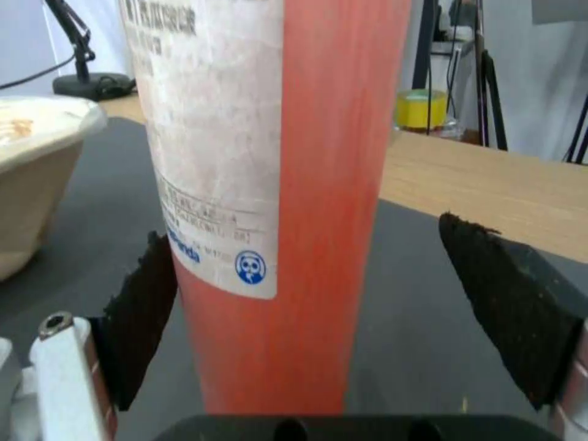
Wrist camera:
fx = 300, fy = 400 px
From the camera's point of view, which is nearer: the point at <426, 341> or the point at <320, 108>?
the point at <320, 108>

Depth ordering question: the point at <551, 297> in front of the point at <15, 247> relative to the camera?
yes

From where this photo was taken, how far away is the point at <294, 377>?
91 millimeters

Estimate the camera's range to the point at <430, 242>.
210 millimeters

